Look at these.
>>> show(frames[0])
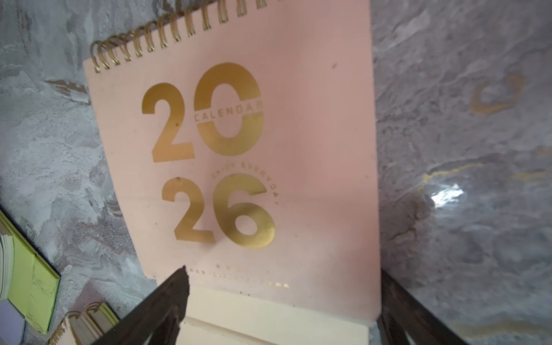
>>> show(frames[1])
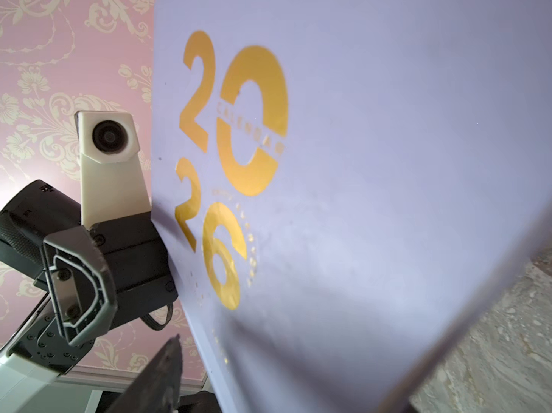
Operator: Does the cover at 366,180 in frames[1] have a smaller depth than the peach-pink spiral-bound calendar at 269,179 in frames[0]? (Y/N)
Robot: Y.
